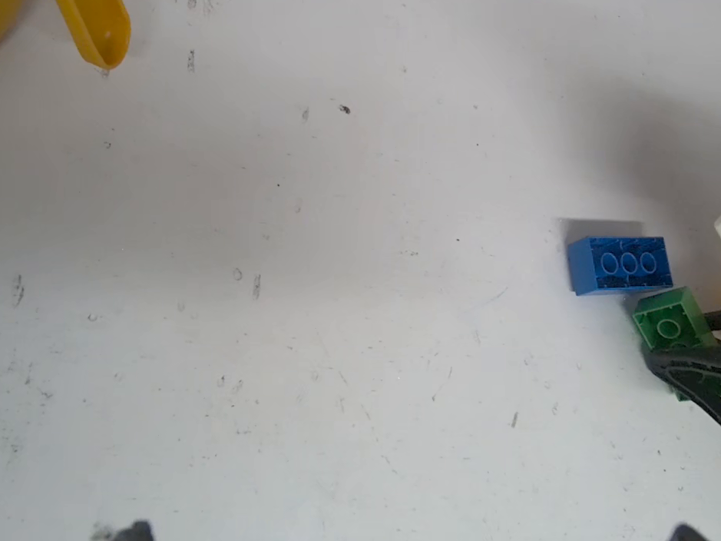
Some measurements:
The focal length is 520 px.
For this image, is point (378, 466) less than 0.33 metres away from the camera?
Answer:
yes
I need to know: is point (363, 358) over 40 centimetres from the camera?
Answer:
no
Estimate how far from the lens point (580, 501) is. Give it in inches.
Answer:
11.4 inches
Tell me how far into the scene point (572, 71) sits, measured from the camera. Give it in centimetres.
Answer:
36.1 centimetres
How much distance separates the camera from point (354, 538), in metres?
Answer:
0.251 metres
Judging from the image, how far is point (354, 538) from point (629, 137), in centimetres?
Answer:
31.2 centimetres
